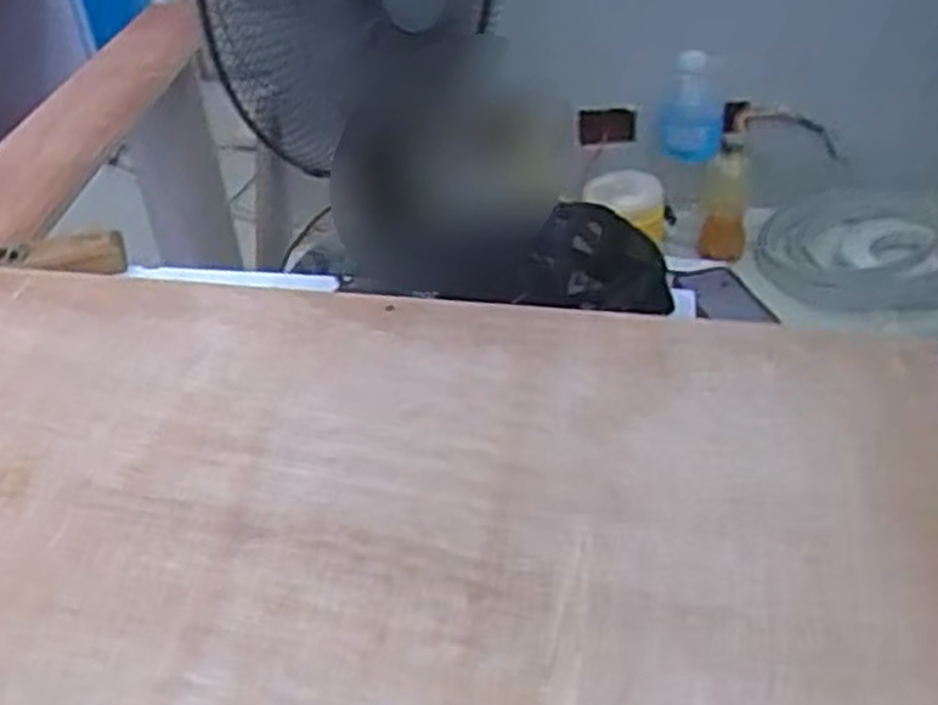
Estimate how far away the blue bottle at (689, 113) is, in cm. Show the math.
Edges: (695, 50), (687, 162)
Actual span ~ 13.9 cm
Span in pixels = sqrt((695 - 687)**2 + (162 - 50)**2) = 112 px
Focal length ~ 910 px
Distance from the camera = focal length * actual span / span in pixels = 910 * 13.9 / 112 = 112.9 cm
